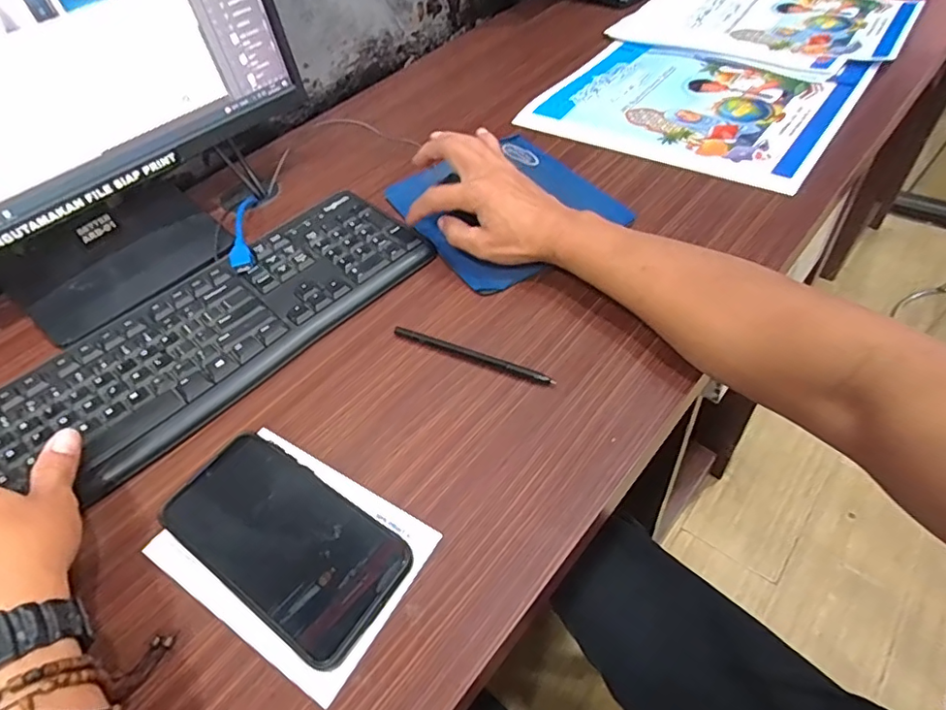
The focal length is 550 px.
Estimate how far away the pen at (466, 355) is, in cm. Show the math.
Edge pixels: (394, 329), (554, 383)
Actual size across the line of sight ≈ 13.2 cm
Size in the image = sqrt((554 - 394)^2 + (383 - 329)^2) = 169 px
Depth = focal length * actual size / size in the image = 550 * 13.2 / 169 = 43.0 cm
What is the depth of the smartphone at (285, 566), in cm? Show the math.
Edge pixels: (203, 468), (373, 621)
Actual size across the line of sight ≈ 14.3 cm
Size in the image = sqrt((373 - 203)^2 + (621 - 468)^2) = 229 px
Depth = focal length * actual size / size in the image = 550 * 14.3 / 229 = 34.3 cm
